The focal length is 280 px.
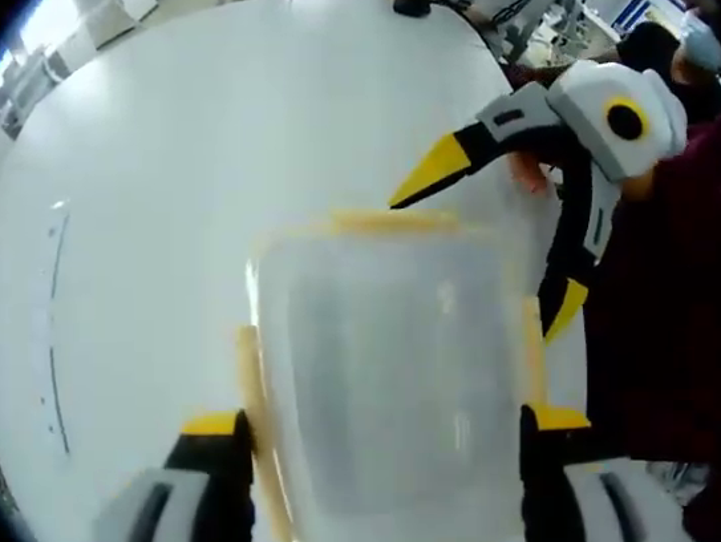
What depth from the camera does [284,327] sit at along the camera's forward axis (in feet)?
0.619

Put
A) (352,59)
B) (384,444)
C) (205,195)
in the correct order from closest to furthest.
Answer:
(384,444) → (205,195) → (352,59)

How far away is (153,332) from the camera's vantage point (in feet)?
0.575

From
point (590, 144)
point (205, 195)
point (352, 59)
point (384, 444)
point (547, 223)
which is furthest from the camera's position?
point (352, 59)

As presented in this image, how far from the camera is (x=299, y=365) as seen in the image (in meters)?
0.183

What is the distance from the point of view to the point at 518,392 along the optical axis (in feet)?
0.629

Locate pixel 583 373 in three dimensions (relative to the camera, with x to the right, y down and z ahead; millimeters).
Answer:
(223, 103, 201)

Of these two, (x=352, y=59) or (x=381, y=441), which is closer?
(x=381, y=441)

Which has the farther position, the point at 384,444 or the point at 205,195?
the point at 205,195

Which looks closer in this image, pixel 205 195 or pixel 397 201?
pixel 397 201

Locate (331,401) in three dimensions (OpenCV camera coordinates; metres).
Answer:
(-0.021, 0.090, 0.179)

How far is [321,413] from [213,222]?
0.550ft

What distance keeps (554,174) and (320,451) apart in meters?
0.361

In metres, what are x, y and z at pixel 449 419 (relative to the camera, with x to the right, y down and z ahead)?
(0.066, 0.112, 0.182)

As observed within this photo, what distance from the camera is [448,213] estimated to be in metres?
0.223

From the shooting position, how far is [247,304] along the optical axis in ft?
0.622

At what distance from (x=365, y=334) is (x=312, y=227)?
8.8 cm

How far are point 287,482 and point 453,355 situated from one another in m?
0.161

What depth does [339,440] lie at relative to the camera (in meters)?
0.172

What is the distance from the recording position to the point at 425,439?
17.7cm

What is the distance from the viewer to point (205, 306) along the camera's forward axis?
0.186 meters

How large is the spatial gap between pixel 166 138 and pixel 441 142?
0.895ft

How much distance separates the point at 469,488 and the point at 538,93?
30.0cm
